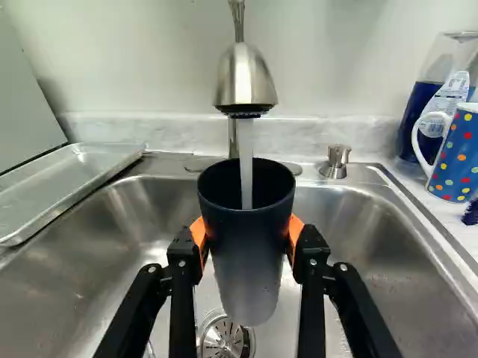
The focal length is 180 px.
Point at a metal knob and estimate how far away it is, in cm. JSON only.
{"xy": [336, 162], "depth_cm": 34.9}
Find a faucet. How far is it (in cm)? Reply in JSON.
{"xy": [246, 78], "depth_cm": 11.9}
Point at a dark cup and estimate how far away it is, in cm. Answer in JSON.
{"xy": [247, 260], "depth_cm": 12.1}
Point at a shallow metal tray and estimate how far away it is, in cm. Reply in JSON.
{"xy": [71, 183], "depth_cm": 35.9}
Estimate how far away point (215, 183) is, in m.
0.15
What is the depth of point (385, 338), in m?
0.08
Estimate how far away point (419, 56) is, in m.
0.32
